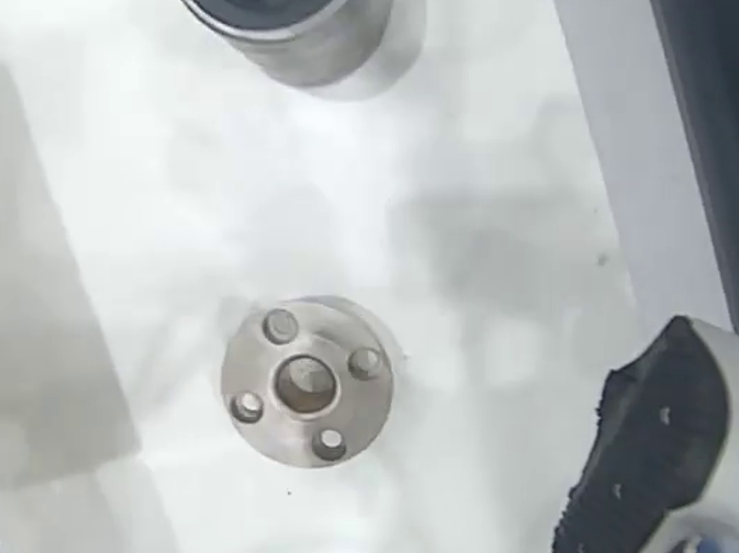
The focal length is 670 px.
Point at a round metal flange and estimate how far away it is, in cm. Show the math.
Location: (308, 371)
Opposite edges: (221, 383), (392, 383)
Span in pixels = 392 - 221 = 171 px
True span ≈ 5.7 cm
Depth = focal length × true span / span in pixels = 670 × 5.7 / 171 = 22.3 cm
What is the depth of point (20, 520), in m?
0.277
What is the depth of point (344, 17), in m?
0.158
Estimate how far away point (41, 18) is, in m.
0.238
